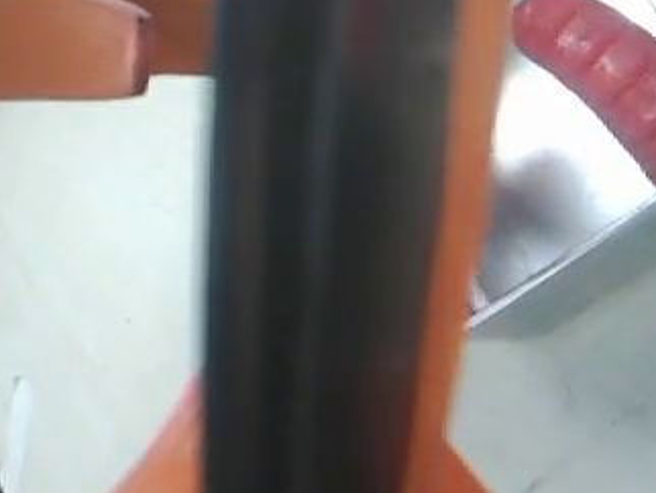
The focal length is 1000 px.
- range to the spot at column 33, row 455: 552 millimetres
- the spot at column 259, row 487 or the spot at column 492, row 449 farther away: the spot at column 492, row 449
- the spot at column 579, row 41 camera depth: 295 millimetres
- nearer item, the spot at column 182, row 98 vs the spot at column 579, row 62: the spot at column 579, row 62
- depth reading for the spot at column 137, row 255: 515 millimetres
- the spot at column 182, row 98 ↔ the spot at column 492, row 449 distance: 259 millimetres
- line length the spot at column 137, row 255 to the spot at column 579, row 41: 287 millimetres
